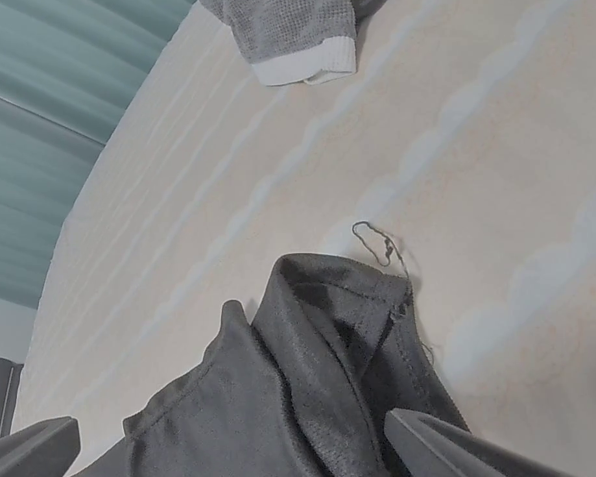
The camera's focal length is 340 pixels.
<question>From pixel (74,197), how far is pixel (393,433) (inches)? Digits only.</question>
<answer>78.9</answer>
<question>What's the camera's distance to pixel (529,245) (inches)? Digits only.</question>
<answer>4.3</answer>
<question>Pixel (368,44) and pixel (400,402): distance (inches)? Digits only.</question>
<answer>8.3</answer>
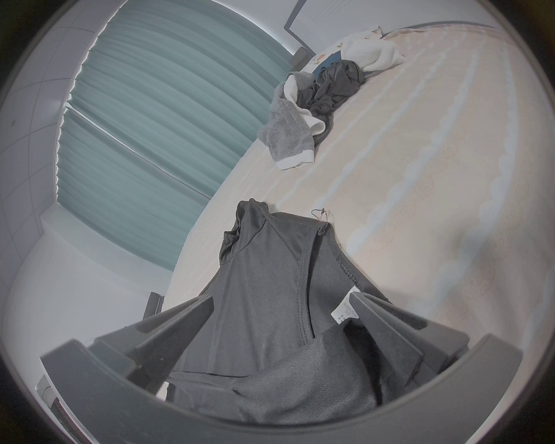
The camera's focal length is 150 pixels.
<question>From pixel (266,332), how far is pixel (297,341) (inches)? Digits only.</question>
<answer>1.8</answer>
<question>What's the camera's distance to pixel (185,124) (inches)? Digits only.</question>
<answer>45.2</answer>
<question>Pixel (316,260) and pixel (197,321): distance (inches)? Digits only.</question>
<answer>4.7</answer>
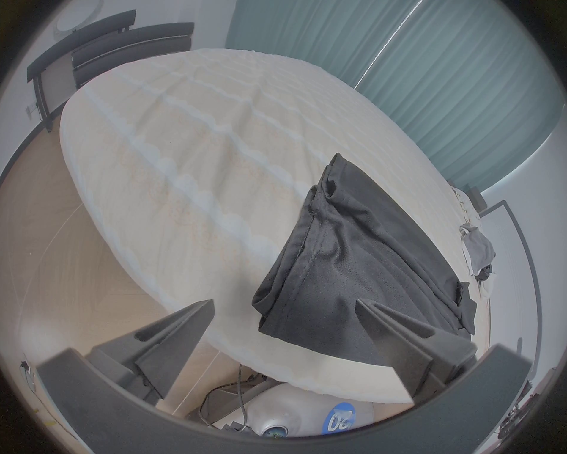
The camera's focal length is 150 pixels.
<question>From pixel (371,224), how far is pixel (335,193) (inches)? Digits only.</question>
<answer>2.2</answer>
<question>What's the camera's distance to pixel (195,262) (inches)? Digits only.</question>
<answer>3.8</answer>
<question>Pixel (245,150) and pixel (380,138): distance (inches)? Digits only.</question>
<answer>17.2</answer>
